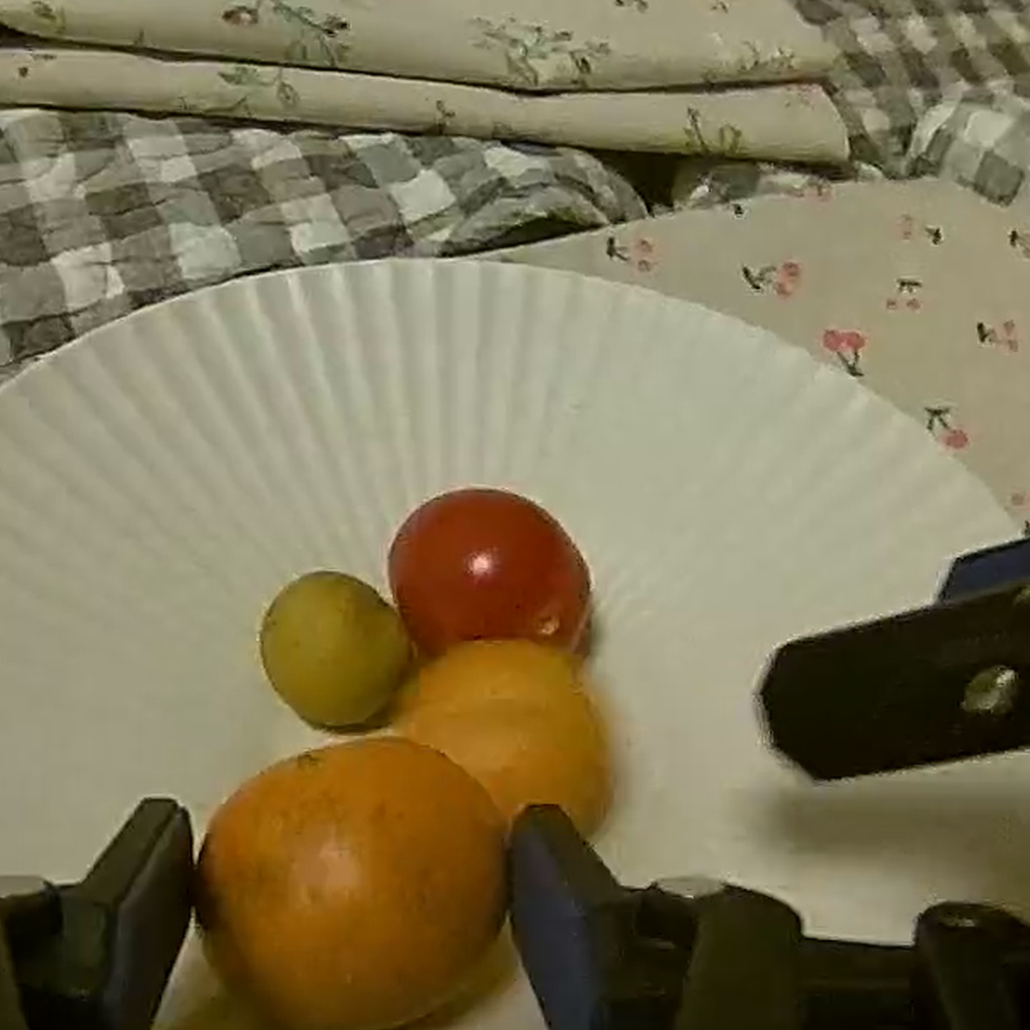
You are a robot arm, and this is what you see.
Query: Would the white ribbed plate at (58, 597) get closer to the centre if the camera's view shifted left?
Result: Yes
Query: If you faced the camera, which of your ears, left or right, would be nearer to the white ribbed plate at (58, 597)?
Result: Right
